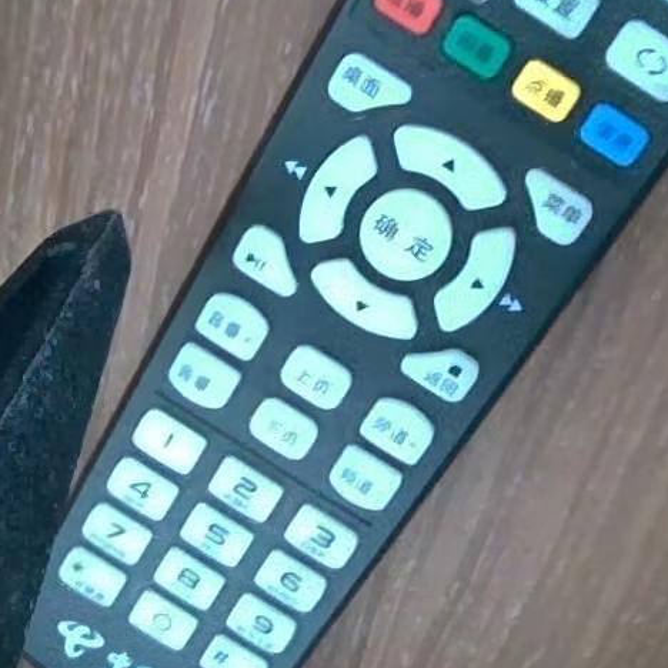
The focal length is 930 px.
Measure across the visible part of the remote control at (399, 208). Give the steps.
Real size ≈ 4.7 cm
Endpoints: (277, 120), (552, 319)
Size in the image = √((552 − 277)² + (319 − 120)²) = 339 px
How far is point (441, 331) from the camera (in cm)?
13.5
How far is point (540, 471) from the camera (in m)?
0.160
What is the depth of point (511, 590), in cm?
17.0
